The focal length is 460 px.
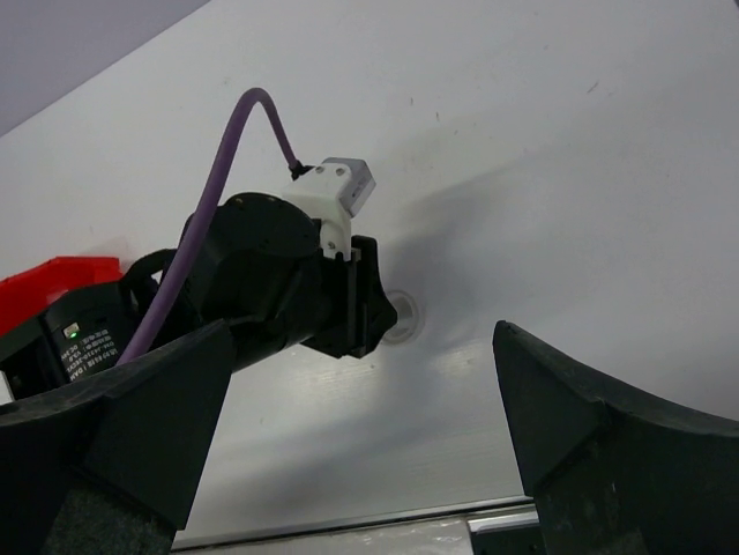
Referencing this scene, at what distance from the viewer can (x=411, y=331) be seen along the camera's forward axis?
440mm

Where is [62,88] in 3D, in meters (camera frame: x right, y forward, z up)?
(-0.521, 0.736, 0.305)

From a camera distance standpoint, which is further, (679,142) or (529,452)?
(679,142)

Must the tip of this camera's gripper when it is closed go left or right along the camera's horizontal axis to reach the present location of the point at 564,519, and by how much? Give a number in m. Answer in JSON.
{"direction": "right", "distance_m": 0.044}

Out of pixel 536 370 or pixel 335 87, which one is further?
pixel 335 87

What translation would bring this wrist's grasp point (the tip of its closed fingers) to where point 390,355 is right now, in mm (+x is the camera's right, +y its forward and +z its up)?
(17, 296, -61)

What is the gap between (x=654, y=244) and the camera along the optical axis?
1.225 ft

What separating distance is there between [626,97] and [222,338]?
0.414 m

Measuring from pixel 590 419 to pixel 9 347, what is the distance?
267 millimetres

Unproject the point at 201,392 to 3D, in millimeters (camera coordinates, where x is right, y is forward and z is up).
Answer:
(-49, 124, -32)

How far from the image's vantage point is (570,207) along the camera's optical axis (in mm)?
403

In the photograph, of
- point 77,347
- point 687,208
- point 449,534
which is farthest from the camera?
point 449,534

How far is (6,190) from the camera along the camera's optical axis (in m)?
0.756

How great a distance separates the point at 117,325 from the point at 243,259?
0.076m

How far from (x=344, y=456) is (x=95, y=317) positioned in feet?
0.952

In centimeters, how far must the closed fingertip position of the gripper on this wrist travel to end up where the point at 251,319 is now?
12.7

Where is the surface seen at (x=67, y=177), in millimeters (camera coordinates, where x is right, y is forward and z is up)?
(-486, 698, 151)

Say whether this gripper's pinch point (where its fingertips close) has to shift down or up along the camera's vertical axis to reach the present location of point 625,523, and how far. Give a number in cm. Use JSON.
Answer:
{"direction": "down", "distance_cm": 2.0}

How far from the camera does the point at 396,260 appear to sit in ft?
1.509

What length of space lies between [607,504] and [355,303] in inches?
11.07

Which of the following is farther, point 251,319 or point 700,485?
point 251,319

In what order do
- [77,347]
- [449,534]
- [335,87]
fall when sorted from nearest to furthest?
1. [77,347]
2. [449,534]
3. [335,87]

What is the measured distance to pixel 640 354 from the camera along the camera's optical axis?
0.365 metres

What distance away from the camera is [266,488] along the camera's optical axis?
1.561ft

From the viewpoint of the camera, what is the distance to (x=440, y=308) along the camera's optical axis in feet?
1.425

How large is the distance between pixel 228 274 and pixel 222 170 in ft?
0.184

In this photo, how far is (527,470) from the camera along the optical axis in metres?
0.116
